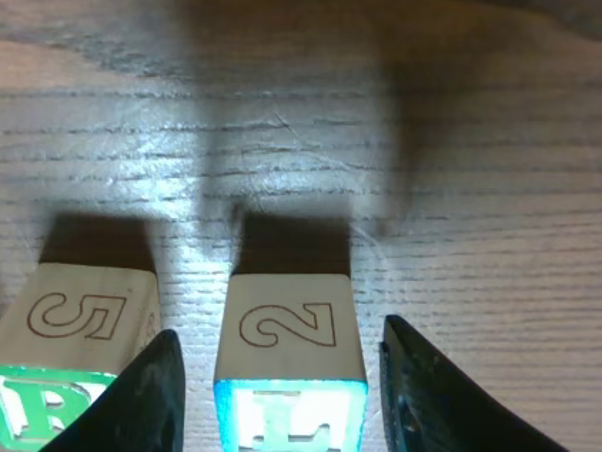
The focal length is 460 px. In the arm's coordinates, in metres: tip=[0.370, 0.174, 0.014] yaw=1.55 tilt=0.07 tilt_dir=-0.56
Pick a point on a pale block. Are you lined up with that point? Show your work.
Pale block: pixel (79, 324)
Going straight down, the gripper lands at: (268, 363)
Error right in the picture ≈ -0.040 m
Error up in the picture ≈ 0.004 m
Picture right, in the arm's axes = (cos(yaw), sin(yaw)) = (cos(1.55), sin(1.55)) = (0.021, 1.000)
Picture up, in the arm's axes = (-sin(yaw), cos(yaw)) = (-1.000, 0.021)
Move = error right × picture right + error up × picture up = -0.040 × (0.021, 1.000) + 0.004 × (-1.000, 0.021) = (-0.005, -0.040) m
Goal = tip + move = (0.370, 0.174) + (-0.005, -0.040) = (0.365, 0.134) m
Distance to move = √((-0.005)² + (-0.040)²) = 0.040 m
Lined up (within 0.02 m)? 0.040 ≥ 0.02, so no
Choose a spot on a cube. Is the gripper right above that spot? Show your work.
Cube: pixel (291, 388)
Going straight down, the gripper lands at: (268, 363)
Error right in the picture ≈ 0.005 m
Error up in the picture ≈ 0.000 m
Picture right, in the arm's axes = (cos(yaw), sin(yaw)) = (cos(1.55), sin(1.55)) = (0.021, 1.000)
Picture up, in the arm's axes = (-sin(yaw), cos(yaw)) = (-1.000, 0.021)
Move = error right × picture right + error up × picture up = 0.005 × (0.021, 1.000) + 0.000 × (-1.000, 0.021) = (0.000, 0.005) m
Goal = tip + move = (0.370, 0.174) + (0.000, 0.005) = (0.370, 0.179) m
Distance to move = √(0.000² + 0.005²) = 0.005 m
Lined up (within 0.02 m)? 0.005 < 0.02, so yes
